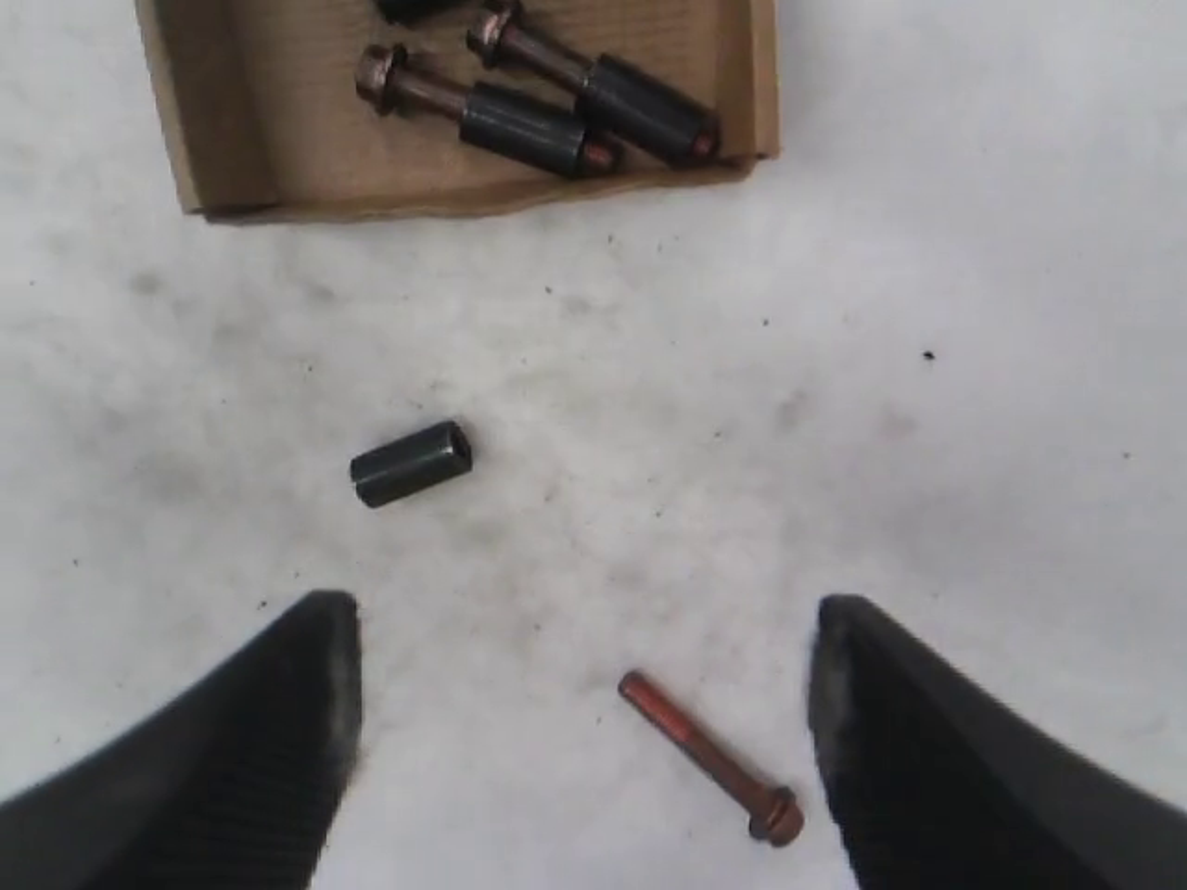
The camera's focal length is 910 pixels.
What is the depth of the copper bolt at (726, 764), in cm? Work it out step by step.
Real span ≈ 7.3 cm
Edge pixels: (647, 678), (795, 839)
Apparent span = sqrt((795 - 647)^2 + (839 - 678)^2) = 219 px
Depth = focal length * real span / apparent span = 910 * 7.3 / 219 = 30.3 cm
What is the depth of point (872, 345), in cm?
28.2
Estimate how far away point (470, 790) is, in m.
0.32
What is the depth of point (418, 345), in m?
0.29
